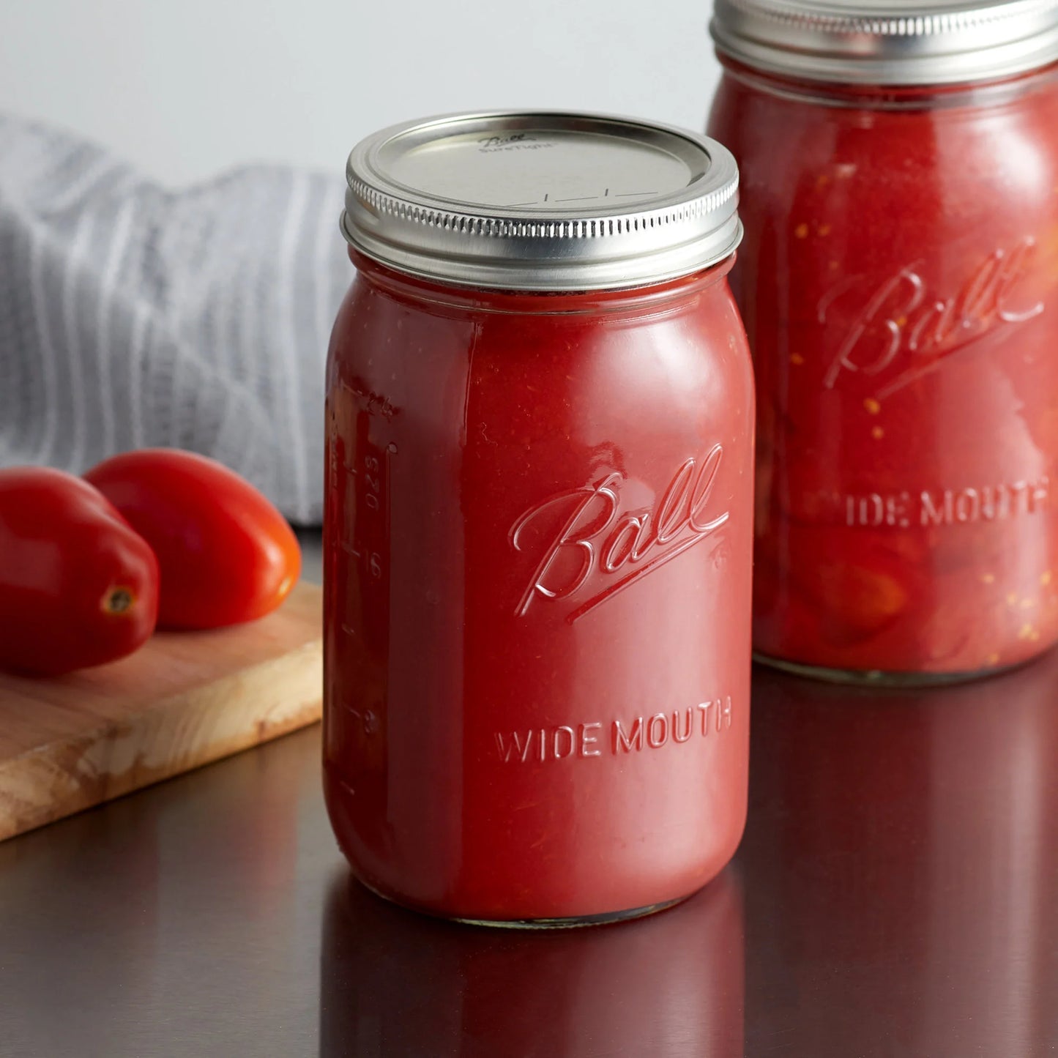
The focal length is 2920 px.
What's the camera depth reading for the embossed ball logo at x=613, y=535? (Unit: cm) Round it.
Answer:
66 cm
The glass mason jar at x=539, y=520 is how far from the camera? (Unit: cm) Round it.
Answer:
66 cm
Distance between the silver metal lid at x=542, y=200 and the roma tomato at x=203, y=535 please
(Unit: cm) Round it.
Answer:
21 cm
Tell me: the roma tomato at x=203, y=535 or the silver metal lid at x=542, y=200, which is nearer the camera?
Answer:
The silver metal lid
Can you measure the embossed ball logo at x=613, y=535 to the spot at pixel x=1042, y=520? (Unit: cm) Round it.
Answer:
21 cm
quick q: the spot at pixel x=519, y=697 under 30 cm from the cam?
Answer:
Nope
